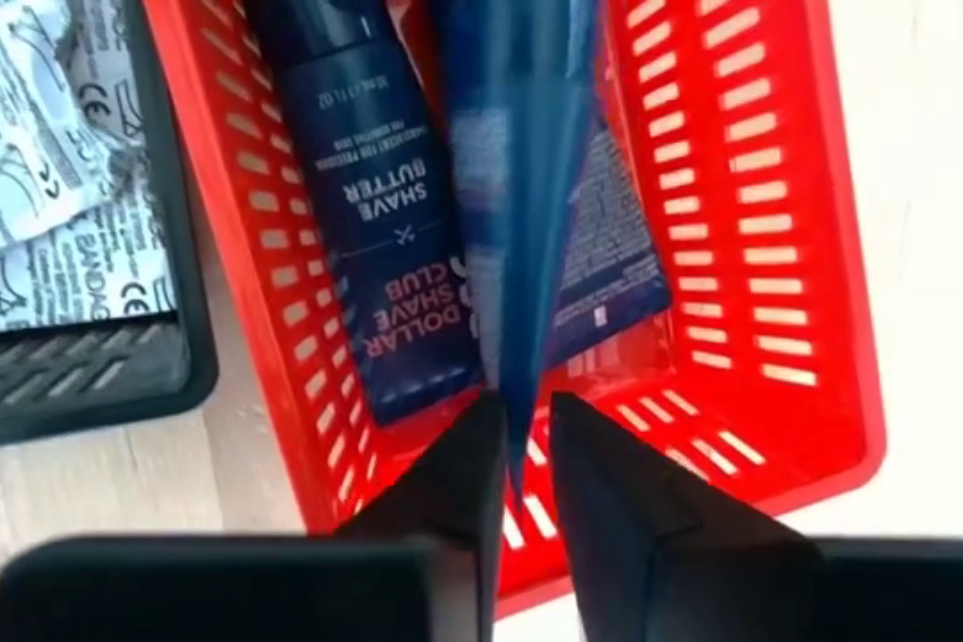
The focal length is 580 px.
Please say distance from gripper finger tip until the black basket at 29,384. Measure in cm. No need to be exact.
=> 9 cm
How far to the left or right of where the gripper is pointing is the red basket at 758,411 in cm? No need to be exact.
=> 6 cm right
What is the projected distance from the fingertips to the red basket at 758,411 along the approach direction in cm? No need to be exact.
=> 3 cm
